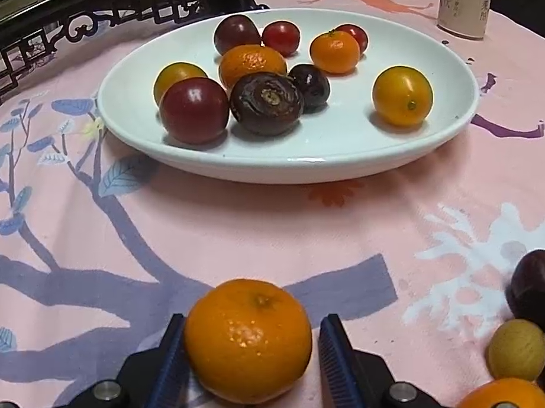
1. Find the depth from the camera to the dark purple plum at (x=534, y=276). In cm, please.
Roughly 11.3cm.
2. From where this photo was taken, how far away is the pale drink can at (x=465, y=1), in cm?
Roughly 30.7cm.
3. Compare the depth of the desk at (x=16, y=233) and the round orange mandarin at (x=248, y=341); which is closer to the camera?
The round orange mandarin.
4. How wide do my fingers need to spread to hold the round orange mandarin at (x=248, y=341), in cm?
Roughly 3.9cm.
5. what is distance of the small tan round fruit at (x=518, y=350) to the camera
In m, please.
Roughly 0.100m.
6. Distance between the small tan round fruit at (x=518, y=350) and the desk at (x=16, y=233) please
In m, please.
Roughly 0.249m.
